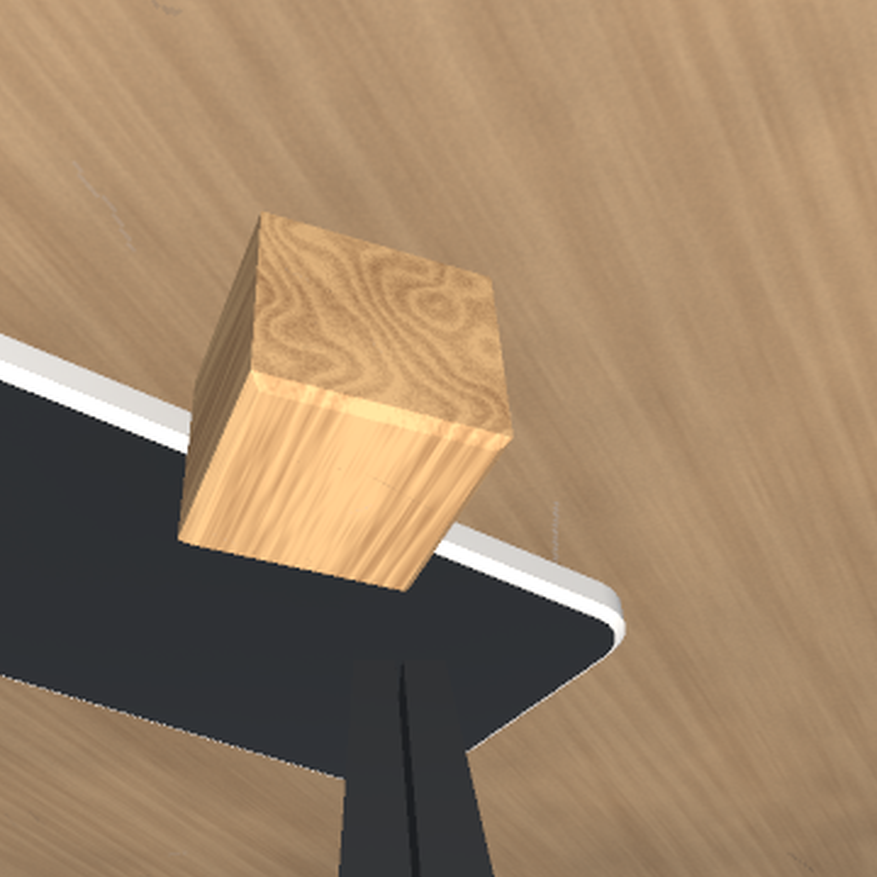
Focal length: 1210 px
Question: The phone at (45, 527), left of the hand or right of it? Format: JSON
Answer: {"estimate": "left"}

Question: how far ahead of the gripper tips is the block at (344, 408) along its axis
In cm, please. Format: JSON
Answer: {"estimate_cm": 2.0}

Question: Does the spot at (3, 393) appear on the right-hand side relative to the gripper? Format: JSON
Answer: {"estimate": false}

